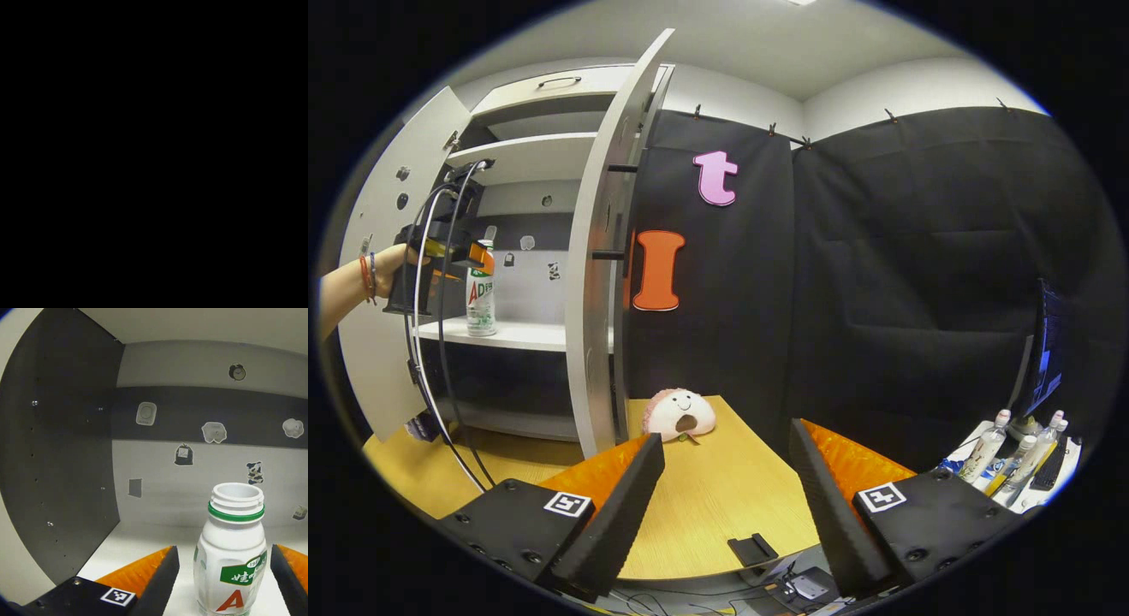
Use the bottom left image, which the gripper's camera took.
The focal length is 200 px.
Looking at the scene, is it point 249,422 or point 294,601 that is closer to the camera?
point 294,601

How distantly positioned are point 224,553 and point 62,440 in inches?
9.73

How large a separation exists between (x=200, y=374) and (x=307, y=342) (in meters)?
0.217

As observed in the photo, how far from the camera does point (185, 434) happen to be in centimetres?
35.5

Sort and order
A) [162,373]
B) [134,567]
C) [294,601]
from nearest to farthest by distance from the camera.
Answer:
[294,601] → [134,567] → [162,373]

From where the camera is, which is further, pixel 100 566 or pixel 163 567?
pixel 100 566

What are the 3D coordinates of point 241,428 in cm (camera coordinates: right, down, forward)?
(15.8, -7.2, 32.5)

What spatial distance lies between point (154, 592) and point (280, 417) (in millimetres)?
369

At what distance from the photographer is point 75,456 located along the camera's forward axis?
286 mm

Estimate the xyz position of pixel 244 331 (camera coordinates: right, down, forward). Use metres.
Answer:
(0.128, -0.261, 0.238)

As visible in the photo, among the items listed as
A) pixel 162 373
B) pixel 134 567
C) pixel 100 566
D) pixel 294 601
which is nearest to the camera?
pixel 294 601

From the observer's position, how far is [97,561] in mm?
294

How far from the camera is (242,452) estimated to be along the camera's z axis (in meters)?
0.334

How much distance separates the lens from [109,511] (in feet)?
1.280

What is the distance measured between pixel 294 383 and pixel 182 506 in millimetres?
371

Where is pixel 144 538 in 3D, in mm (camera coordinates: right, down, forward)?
(-30, 174, 373)

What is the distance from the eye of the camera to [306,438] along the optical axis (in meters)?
0.291

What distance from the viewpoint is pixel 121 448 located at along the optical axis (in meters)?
0.392

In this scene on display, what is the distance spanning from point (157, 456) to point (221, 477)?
134 millimetres

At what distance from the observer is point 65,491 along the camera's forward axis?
0.262m

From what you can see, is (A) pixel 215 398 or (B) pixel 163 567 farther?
(A) pixel 215 398

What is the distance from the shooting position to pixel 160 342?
0.332m

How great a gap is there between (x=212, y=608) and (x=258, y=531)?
104 millimetres
